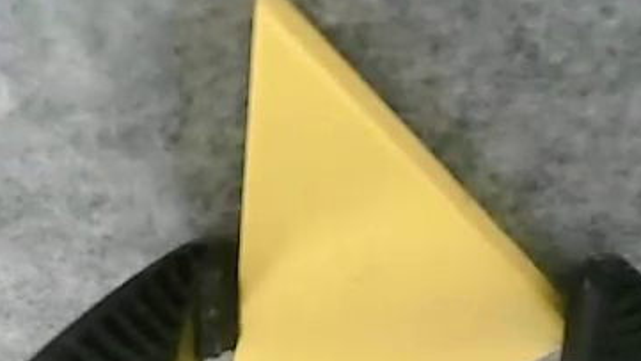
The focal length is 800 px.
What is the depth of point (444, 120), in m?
0.107
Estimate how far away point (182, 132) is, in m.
0.110
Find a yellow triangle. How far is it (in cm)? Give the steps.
Position in the image: (387, 301)
Edge pixels: (241, 248), (532, 265)
Size in pixels = √((532 − 241)² + (265 − 248)²) = 291 px
True size ≈ 4.1 cm
Depth = focal length × true size ÷ size in pixels = 800 × 4.1 ÷ 291 = 11.3 cm
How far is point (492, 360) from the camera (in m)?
0.120
